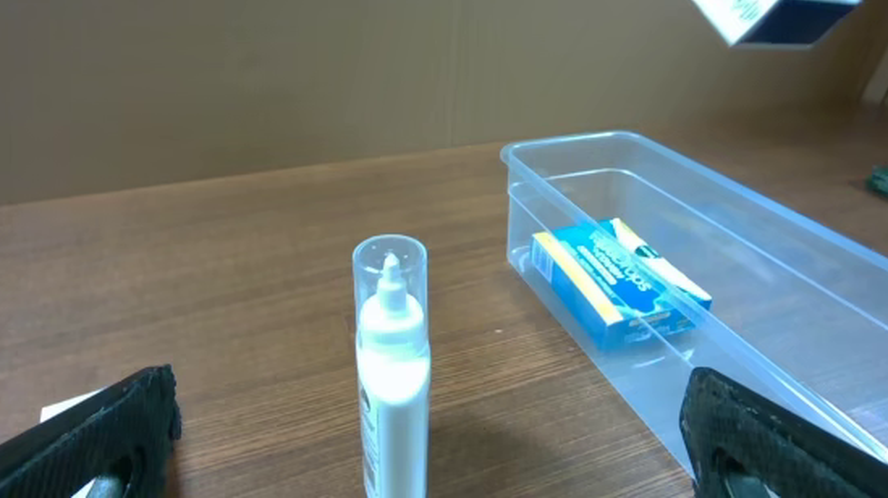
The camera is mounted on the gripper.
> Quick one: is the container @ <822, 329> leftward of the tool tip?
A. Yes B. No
B
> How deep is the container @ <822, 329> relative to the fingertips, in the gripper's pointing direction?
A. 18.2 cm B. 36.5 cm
A
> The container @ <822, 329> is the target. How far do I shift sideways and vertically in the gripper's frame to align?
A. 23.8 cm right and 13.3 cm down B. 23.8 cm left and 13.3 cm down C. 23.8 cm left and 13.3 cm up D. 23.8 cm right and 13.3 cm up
A
